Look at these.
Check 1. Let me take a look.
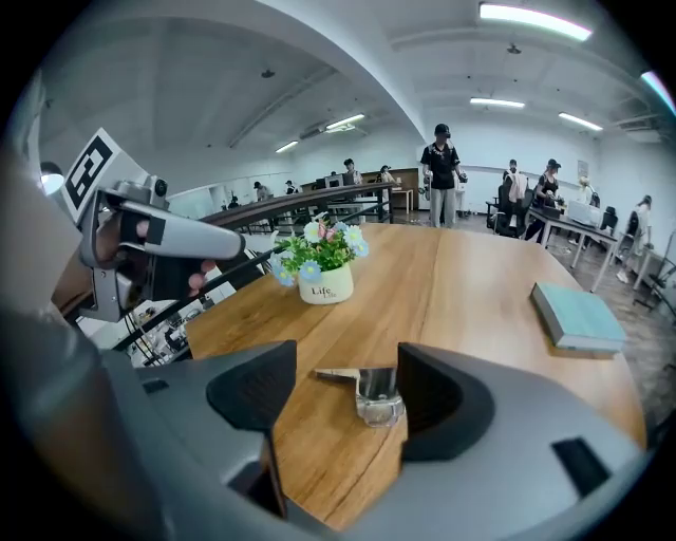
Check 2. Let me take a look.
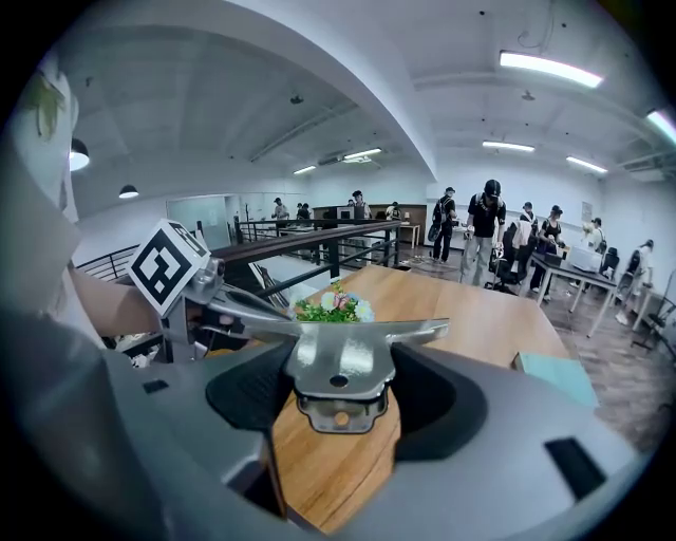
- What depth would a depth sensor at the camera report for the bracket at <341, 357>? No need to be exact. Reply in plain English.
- Roughly 8 cm.
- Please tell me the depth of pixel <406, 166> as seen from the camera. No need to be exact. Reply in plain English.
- The depth is 463 cm.
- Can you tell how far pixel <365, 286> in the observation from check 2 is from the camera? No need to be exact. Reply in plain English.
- 74 cm.
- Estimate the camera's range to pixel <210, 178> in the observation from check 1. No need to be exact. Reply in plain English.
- Around 410 cm.
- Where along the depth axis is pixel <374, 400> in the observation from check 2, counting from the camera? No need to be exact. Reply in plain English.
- About 6 cm from the camera.
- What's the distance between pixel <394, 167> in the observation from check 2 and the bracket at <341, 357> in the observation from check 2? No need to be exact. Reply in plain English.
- Just about 618 cm.
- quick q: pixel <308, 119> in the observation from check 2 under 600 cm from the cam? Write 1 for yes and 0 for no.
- 1
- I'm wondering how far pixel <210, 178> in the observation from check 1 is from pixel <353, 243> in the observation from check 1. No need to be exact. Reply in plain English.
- It comes to 662 cm.
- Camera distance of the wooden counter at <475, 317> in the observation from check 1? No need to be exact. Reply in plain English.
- Somewhere near 24 cm.
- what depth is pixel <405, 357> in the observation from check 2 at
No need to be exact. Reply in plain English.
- Somewhere near 7 cm.
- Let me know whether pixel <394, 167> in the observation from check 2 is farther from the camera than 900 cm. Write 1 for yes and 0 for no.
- 0
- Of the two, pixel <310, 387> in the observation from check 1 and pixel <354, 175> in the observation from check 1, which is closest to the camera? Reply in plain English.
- Pixel <310, 387> in the observation from check 1 is closest.
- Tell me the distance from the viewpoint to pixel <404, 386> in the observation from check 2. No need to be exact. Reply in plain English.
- About 7 cm from the camera.
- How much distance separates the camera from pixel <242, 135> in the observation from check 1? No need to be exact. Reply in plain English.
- Looks like 378 cm.
